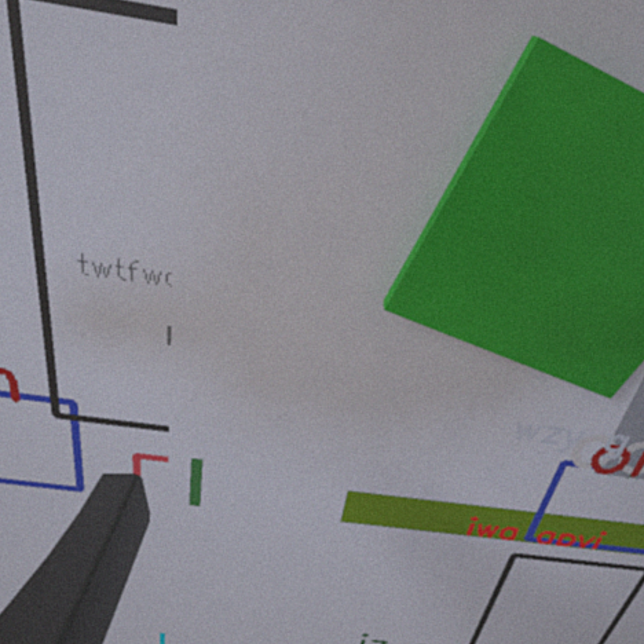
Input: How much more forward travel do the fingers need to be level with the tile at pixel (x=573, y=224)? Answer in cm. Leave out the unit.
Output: 4.9
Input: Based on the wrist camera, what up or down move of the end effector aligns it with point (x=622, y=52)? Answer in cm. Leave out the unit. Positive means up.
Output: 7.3
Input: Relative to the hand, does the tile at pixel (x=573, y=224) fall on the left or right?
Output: right
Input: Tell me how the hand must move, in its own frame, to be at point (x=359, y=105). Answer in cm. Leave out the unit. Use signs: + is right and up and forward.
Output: [-0.8, 6.2, 5.3]
